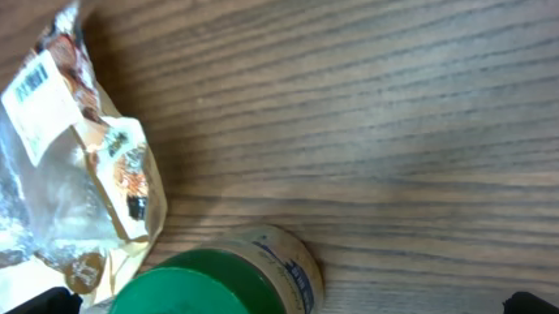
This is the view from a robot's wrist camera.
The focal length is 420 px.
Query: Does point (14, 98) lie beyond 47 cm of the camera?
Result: no
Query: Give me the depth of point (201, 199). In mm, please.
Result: 237 mm
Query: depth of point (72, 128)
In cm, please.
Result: 21.1 cm
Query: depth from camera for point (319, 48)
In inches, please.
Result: 8.4 in
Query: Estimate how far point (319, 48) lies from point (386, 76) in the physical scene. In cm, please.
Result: 3.7 cm
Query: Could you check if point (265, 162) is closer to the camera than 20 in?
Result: yes
